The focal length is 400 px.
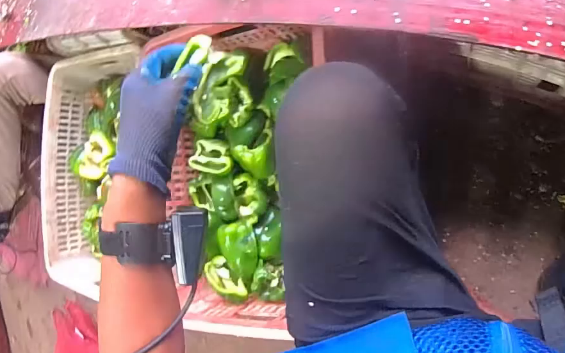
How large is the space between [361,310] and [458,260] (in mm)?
436

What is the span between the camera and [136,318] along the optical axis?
0.32m

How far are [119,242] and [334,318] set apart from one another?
206 millimetres

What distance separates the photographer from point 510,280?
0.65 m

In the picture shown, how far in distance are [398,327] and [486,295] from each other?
0.46 metres

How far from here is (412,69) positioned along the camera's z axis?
649 millimetres

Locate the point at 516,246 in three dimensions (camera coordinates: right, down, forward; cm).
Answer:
(44.1, 13.5, 64.7)

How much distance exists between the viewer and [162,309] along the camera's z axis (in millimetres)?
341

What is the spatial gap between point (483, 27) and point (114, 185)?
0.41m

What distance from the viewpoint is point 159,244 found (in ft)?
1.12

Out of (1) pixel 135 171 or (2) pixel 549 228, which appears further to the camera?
(2) pixel 549 228

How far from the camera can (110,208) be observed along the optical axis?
325 mm

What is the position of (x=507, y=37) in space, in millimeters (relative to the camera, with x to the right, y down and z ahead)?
(237, -155, 358)

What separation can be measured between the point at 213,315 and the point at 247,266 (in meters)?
0.11

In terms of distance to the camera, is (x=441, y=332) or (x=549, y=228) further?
(x=549, y=228)

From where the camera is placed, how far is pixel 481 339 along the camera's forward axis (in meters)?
0.27

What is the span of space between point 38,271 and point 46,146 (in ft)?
2.45

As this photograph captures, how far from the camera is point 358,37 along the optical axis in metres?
0.64

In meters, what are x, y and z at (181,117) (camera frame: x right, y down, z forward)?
(-0.093, -0.053, 0.349)

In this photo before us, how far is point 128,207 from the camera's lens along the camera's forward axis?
1.059ft
